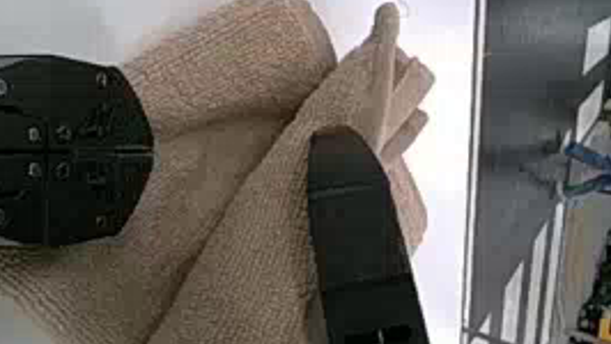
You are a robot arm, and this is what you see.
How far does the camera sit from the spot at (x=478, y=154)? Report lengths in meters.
3.319 m
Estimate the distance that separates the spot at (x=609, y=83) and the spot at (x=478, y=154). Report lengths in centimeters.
606.9 cm
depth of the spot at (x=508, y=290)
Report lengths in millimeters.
4475 mm
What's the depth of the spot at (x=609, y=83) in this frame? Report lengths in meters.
7.873 m
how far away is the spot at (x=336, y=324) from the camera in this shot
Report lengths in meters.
0.166 m
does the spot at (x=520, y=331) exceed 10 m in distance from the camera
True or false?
false
